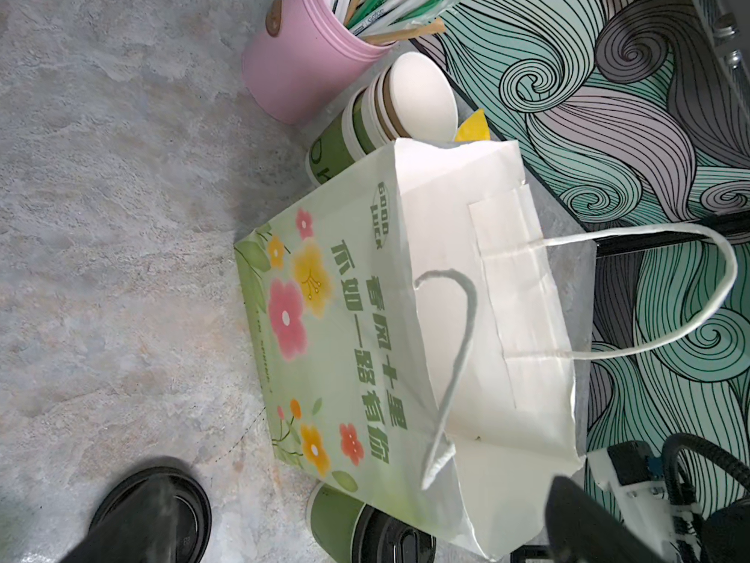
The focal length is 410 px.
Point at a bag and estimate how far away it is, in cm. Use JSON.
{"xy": [403, 305], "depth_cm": 21.1}
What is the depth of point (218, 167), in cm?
42.2
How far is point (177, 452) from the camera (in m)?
0.359
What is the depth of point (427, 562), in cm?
35.7
